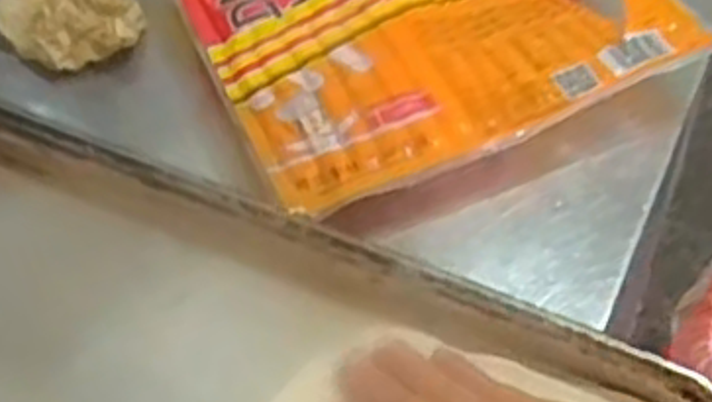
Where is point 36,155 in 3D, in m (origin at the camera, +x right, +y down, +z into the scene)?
(-0.162, -0.023, 0.567)

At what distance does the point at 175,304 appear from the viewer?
0.52 metres

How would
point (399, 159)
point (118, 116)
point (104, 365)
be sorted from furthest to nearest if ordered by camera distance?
point (118, 116)
point (399, 159)
point (104, 365)

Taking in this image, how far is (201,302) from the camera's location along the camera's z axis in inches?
20.59

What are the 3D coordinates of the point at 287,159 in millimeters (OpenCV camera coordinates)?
(-38, -23, 624)

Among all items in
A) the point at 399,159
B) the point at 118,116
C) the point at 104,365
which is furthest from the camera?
the point at 118,116

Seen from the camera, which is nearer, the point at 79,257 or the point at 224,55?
the point at 79,257

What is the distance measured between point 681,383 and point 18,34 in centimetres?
47.9

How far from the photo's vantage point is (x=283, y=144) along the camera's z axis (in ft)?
2.07

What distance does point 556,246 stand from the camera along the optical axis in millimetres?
627

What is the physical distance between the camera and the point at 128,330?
20.43 inches

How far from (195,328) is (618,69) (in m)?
0.30

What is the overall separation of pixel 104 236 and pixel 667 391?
0.909 ft

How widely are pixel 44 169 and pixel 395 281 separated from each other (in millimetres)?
196

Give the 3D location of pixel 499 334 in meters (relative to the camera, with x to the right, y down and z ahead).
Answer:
(0.063, 0.059, 0.481)

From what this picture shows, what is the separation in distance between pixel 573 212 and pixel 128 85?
298 millimetres

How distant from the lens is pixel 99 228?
549 mm

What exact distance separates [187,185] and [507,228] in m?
0.20

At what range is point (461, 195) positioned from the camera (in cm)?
65.6

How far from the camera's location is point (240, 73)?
0.66 m

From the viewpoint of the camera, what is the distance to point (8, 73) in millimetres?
724

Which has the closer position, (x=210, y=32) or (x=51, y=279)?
(x=51, y=279)

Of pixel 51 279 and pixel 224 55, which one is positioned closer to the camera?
pixel 51 279
